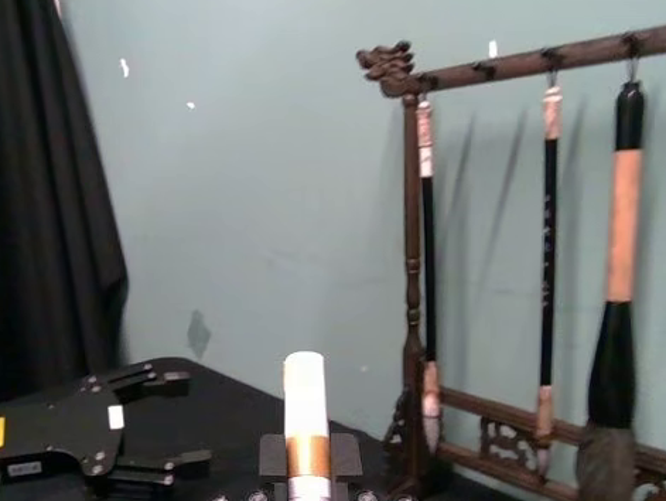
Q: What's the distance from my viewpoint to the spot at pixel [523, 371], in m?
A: 0.45 metres.
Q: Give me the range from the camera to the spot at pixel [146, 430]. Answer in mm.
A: 601 millimetres.
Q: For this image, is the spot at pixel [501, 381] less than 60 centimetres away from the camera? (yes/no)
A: Yes.
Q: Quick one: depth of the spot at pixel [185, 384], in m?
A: 0.40 metres.
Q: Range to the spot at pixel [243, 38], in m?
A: 0.63 metres.
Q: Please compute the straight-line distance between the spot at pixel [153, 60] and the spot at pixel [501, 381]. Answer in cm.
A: 62 centimetres.
